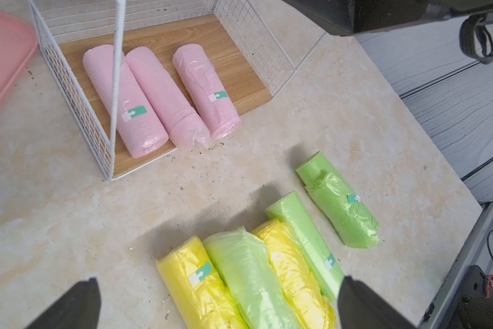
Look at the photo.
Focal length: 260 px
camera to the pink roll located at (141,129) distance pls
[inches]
Depth: 11.6in.
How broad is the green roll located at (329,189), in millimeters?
About 51mm across.
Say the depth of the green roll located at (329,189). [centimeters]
37.5cm.
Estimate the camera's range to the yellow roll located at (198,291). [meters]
The yellow roll located at (198,291) sits about 0.258m away.
